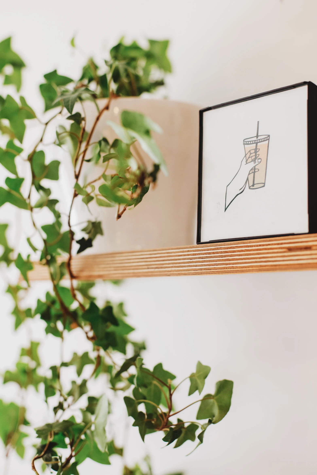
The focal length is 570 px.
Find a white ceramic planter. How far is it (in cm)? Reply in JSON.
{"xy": [169, 191], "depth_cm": 59.3}
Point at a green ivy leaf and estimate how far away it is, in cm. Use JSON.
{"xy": [101, 422], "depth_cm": 54.4}
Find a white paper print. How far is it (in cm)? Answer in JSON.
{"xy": [256, 167], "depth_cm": 48.5}
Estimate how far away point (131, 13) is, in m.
0.78
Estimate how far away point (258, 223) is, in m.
0.47
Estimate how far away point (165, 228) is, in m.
0.59
